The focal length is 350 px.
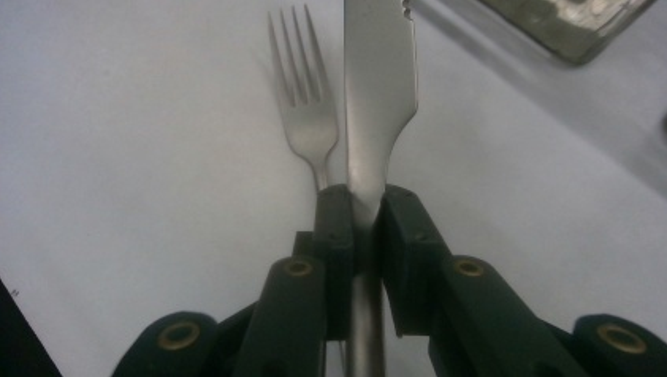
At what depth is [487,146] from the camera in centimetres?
15.1

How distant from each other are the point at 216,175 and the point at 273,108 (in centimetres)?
4.1

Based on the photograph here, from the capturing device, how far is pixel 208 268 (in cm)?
14.4

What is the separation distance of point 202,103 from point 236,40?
38 millimetres

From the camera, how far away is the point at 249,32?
6.84 inches

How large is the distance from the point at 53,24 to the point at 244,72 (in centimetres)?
11.1

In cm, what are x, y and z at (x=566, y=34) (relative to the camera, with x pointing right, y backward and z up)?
(10.2, -15.0, 6.8)

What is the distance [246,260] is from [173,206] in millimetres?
42

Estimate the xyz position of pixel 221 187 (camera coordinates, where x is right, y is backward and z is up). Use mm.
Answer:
(-50, -153, 0)

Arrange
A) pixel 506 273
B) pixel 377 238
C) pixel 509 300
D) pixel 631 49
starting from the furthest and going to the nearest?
1. pixel 631 49
2. pixel 506 273
3. pixel 377 238
4. pixel 509 300

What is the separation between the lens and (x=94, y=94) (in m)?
0.169

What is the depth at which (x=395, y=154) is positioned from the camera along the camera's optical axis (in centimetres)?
15.3

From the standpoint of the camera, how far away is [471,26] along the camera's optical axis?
0.548 feet

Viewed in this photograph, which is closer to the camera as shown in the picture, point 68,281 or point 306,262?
point 306,262

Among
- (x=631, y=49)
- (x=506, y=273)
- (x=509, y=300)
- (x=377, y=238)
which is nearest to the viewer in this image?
(x=509, y=300)

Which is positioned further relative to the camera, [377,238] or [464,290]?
[377,238]

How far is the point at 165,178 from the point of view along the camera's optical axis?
15.6 centimetres

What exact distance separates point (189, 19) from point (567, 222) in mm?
203

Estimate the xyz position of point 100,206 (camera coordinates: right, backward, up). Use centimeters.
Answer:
(-10.5, -15.4, -0.8)

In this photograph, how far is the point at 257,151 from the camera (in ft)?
0.514

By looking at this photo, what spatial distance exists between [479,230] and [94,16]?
0.220m

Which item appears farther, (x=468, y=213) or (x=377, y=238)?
(x=468, y=213)

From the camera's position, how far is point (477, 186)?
0.482ft
